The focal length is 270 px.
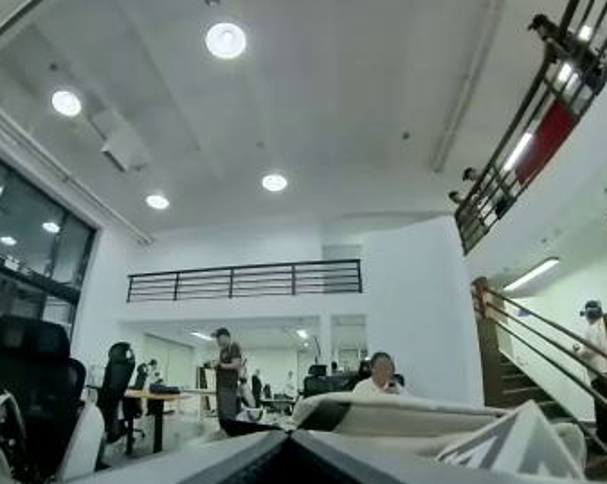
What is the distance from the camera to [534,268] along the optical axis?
367.0 centimetres

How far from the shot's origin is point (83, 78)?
3.82 m

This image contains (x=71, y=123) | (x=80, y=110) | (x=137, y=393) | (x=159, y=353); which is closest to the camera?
(x=137, y=393)

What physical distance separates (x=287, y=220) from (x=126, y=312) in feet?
15.55

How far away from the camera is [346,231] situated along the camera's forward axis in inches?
276.25

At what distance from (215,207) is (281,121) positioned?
9.839ft

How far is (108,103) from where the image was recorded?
439.2 centimetres

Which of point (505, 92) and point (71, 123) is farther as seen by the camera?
point (505, 92)

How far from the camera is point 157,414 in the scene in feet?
8.34

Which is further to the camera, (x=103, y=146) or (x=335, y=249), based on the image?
(x=335, y=249)

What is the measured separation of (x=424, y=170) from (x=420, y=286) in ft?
17.62

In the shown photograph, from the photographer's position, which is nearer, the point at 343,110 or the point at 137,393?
the point at 137,393

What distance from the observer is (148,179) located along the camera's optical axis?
6.05 meters

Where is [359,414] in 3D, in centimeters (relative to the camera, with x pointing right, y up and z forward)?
(5.2, -15.0, 20.6)

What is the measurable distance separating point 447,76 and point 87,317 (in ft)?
28.77

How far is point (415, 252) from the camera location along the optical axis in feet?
7.79

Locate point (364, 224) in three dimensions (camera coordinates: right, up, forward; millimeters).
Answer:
(1543, 476, 6903)

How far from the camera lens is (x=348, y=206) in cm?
677.3

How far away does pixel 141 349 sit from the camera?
5794mm

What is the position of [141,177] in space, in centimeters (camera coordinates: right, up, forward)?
(-382.8, 168.9, 597.5)

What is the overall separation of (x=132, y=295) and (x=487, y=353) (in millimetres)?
7253

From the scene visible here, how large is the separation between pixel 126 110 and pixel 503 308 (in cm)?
743.9

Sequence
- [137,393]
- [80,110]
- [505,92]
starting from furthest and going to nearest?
[505,92] > [80,110] > [137,393]
